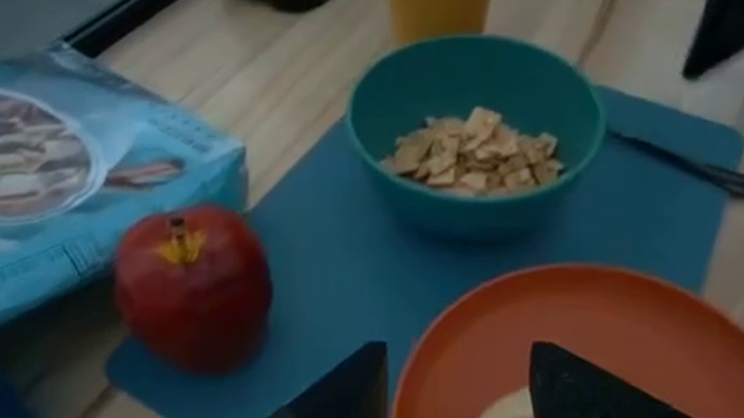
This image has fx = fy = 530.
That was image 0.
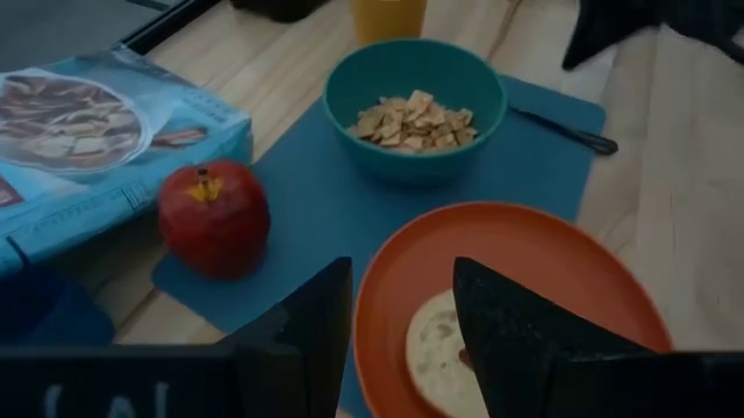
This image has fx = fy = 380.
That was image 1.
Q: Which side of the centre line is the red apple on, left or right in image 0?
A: left
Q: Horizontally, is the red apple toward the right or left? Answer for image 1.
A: left
